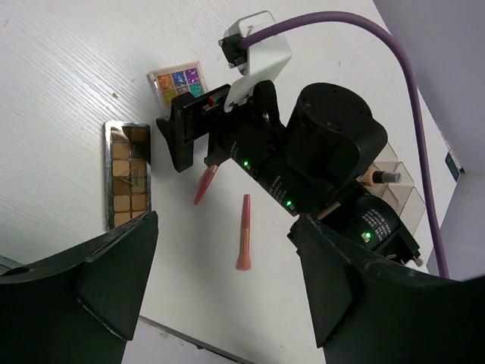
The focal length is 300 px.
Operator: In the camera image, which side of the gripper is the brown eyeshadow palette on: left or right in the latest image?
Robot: Left
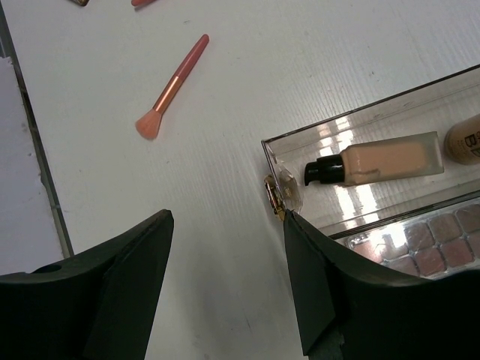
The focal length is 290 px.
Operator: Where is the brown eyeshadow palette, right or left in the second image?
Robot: Right
